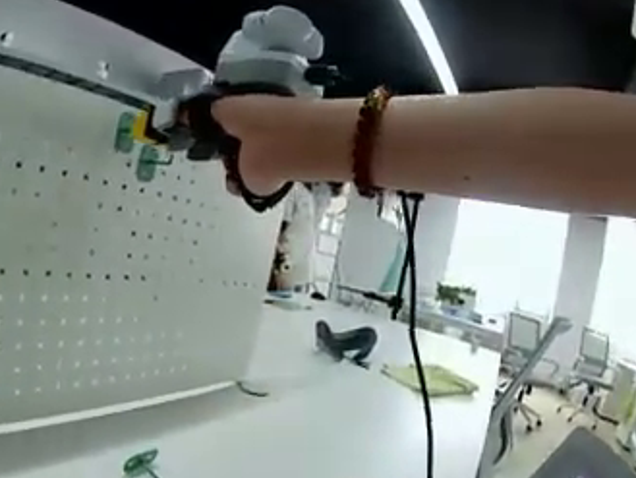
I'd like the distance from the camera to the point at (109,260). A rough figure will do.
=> 41 centimeters
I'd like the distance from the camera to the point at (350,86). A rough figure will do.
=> 448 centimeters
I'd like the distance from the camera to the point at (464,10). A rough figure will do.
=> 264 centimeters
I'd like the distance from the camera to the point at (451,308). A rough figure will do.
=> 377 centimeters
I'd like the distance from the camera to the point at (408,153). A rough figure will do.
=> 20 centimeters
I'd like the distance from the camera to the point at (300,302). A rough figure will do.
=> 190 centimeters
